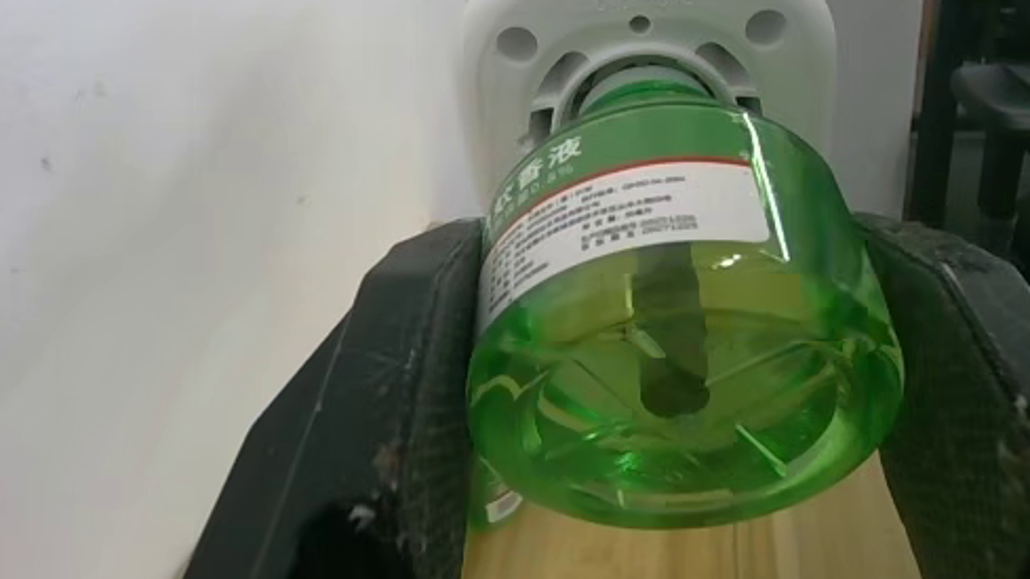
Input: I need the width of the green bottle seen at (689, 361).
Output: 0.038 meters.
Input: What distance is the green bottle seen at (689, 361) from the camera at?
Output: 0.073 meters.
